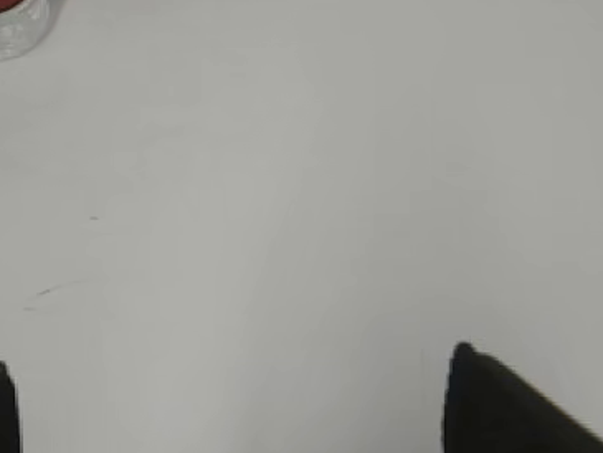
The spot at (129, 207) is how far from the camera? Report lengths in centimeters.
39.4 cm.
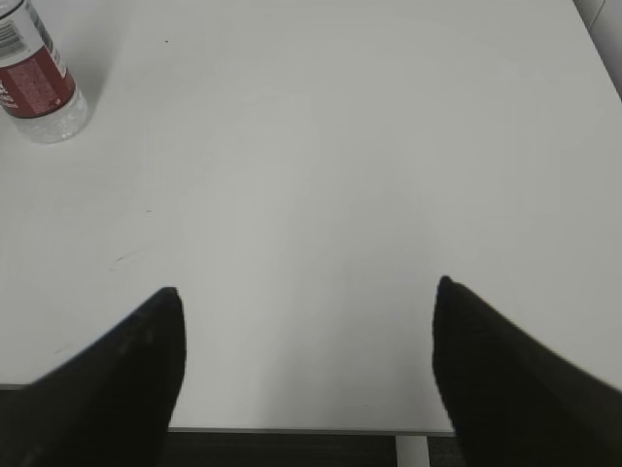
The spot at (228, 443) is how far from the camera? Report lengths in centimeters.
29.6 cm.
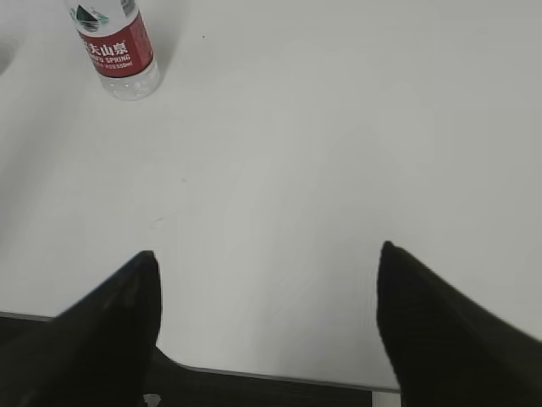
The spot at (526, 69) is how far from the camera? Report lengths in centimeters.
45.7 cm.
